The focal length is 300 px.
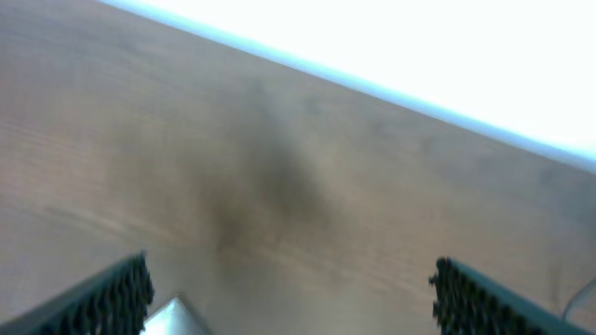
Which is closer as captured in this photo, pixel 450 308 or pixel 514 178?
pixel 450 308

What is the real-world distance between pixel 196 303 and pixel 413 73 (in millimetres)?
466

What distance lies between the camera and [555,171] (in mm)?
547

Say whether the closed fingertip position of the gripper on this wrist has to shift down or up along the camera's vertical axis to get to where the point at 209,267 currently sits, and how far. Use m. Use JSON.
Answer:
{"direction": "down", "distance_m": 0.068}

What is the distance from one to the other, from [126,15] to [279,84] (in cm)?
24.7

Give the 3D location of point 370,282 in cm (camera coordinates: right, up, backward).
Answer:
(8.0, -13.2, -34.7)

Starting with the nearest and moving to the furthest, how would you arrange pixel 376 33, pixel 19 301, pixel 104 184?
pixel 19 301 → pixel 104 184 → pixel 376 33

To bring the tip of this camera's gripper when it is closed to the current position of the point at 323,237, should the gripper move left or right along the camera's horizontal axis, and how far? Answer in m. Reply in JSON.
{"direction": "right", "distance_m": 0.028}

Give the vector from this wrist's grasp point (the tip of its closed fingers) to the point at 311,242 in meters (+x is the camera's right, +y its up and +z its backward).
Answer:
(0.014, -0.053, -0.257)

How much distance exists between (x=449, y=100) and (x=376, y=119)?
0.167m

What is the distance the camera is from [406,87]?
53.4 centimetres

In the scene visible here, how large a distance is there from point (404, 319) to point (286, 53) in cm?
41.8

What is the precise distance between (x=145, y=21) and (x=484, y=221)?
582 mm

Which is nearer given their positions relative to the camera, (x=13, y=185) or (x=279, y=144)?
(x=13, y=185)

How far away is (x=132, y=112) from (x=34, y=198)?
0.136 m

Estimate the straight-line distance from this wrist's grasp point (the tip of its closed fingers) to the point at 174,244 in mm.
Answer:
254

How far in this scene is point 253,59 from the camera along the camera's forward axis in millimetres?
472

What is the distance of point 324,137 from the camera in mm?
434

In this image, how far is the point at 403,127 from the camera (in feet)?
1.608

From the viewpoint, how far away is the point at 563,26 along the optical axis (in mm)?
409

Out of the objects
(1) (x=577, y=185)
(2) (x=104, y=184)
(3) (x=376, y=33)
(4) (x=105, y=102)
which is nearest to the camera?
(2) (x=104, y=184)

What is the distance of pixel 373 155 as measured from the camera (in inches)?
17.44

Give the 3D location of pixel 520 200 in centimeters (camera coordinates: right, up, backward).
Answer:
(35.4, -5.3, -48.4)

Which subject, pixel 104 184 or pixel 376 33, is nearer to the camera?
pixel 104 184

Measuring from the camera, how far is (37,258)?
10.69 inches

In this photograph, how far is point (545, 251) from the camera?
0.445 metres

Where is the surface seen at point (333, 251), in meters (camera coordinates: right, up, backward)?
(0.039, -0.098, -0.354)
